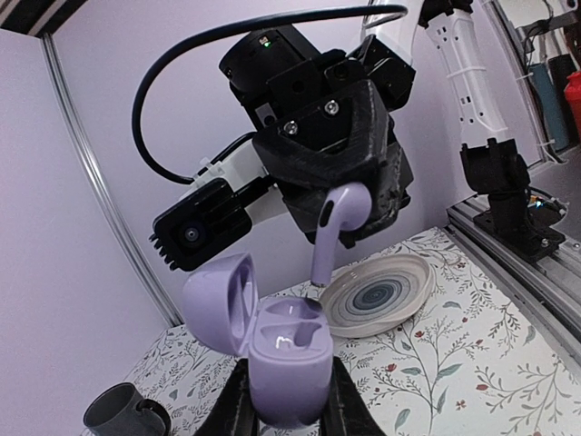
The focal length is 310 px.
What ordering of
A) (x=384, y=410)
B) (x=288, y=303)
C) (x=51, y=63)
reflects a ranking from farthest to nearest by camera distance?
(x=51, y=63)
(x=384, y=410)
(x=288, y=303)

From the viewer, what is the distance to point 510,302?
28.2 cm

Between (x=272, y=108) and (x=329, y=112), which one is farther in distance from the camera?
(x=272, y=108)

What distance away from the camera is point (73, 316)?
1.644 feet

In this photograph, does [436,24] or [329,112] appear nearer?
[329,112]

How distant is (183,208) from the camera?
0.523 feet

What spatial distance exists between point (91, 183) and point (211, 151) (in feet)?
1.151

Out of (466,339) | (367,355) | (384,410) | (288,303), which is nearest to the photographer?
(288,303)

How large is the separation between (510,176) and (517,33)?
424mm

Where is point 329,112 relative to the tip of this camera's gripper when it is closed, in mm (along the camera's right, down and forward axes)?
(18, -98, 41)

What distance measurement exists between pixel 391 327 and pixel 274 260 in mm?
376

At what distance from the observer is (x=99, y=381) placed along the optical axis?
0.483 m

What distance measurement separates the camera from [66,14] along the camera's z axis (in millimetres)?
1447

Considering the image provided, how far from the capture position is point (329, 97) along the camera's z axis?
13.9 centimetres

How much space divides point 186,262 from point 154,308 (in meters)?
0.691

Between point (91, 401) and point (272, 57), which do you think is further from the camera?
point (91, 401)

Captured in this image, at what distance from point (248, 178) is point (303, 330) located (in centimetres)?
12.0

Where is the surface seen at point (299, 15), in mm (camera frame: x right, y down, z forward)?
(5, -87, 117)

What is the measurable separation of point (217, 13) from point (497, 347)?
76.1cm

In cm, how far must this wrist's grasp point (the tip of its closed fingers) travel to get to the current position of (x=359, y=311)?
35.2

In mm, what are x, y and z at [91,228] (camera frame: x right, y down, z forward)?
(-474, 34, 643)

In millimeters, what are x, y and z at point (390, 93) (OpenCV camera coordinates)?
(85, -100, 234)

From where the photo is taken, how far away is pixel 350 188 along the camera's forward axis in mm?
85

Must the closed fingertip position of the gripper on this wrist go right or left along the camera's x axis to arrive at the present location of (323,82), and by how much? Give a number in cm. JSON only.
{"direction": "right", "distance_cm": 1.8}

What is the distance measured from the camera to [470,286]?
0.351 metres

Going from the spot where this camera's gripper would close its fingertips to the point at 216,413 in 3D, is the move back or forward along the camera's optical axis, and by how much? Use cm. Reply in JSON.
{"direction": "back", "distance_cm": 3.1}

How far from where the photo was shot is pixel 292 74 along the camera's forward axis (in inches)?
5.88
